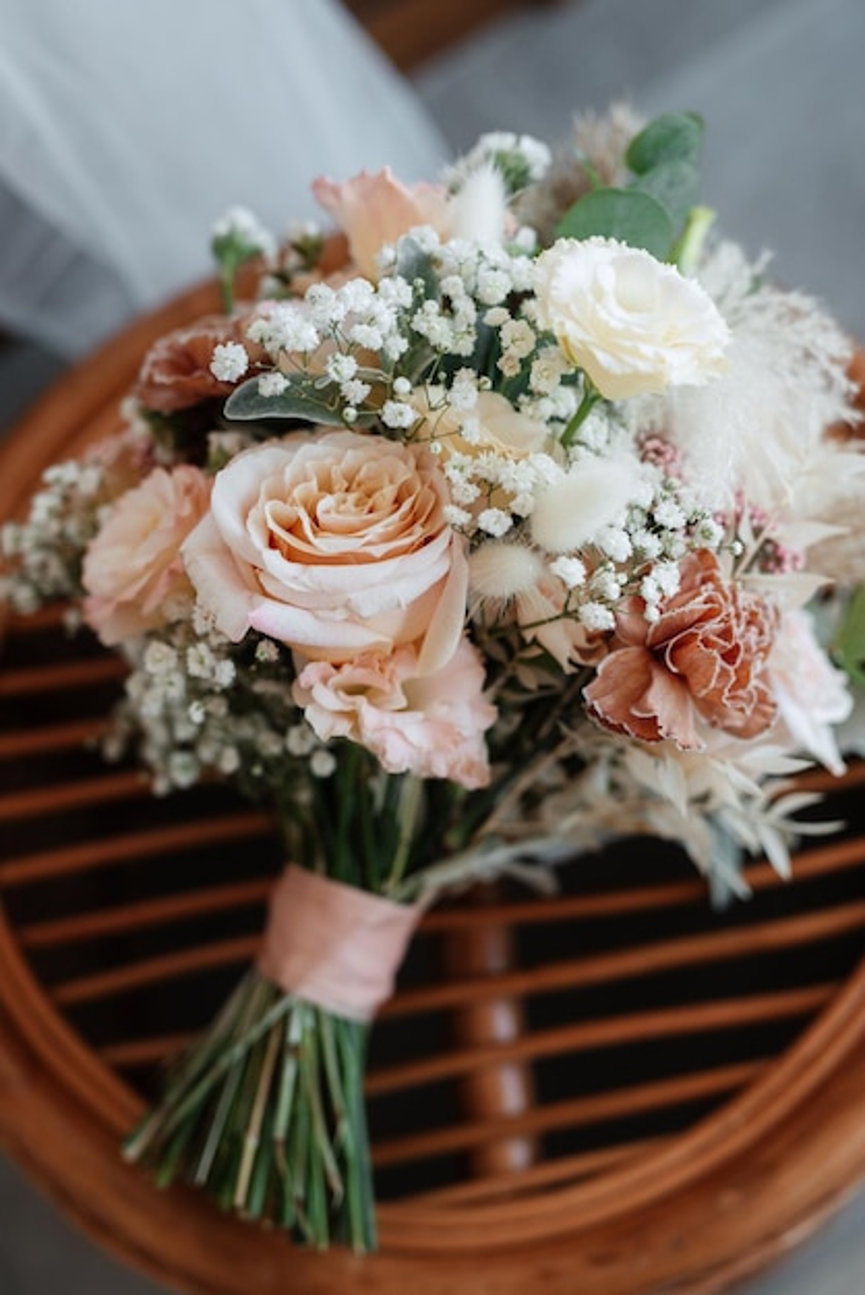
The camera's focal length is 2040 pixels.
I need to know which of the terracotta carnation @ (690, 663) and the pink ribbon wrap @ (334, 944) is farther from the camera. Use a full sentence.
Comparing the terracotta carnation @ (690, 663) with the pink ribbon wrap @ (334, 944), the object at greater depth is the pink ribbon wrap.
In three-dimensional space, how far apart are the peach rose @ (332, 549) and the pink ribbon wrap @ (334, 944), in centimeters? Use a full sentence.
The Euclidean distance from the peach rose @ (332, 549) to the pink ribbon wrap @ (334, 944) measures 19.8 centimeters.
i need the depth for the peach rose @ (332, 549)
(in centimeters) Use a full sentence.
The camera is separated from the peach rose @ (332, 549) by 56.3 centimeters.
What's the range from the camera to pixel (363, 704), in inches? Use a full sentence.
Seen from the camera, pixel (363, 704) lies at a depth of 22.7 inches.
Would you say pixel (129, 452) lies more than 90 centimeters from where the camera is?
no
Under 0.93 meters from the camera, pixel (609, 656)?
yes
